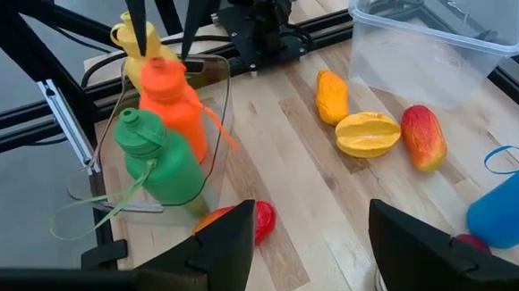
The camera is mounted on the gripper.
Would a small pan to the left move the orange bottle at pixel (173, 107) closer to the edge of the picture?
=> no
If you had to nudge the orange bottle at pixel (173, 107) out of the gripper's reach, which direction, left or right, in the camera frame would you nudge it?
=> left
